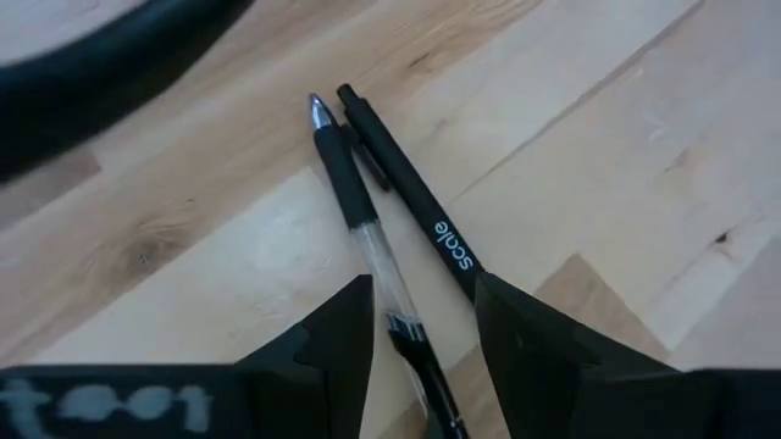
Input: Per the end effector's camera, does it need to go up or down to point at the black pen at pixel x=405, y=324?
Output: down
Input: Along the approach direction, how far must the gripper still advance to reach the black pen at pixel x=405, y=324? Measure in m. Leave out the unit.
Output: 0.013
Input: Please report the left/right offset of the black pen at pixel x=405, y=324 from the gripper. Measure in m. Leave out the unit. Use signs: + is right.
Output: -0.006
